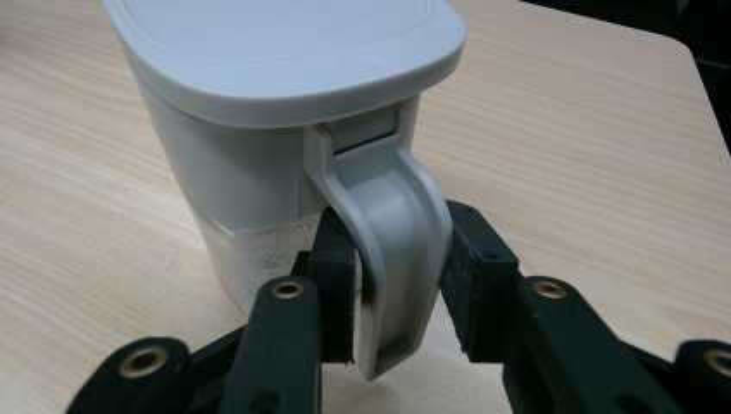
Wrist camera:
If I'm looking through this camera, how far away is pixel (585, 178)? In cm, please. 22.6 cm
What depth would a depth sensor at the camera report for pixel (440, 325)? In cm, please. 15.9 cm
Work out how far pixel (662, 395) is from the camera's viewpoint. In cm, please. 4.6 cm
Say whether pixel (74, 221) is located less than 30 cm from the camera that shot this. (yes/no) yes
